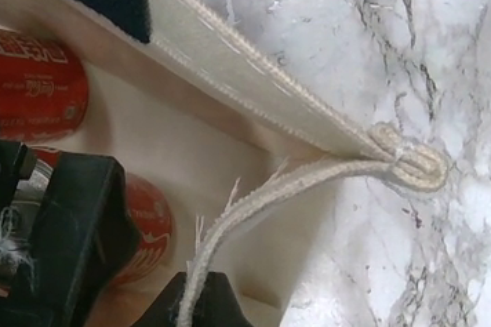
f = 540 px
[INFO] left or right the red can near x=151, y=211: Left
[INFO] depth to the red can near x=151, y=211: 30.8 cm
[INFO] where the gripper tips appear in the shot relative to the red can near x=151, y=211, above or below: Below
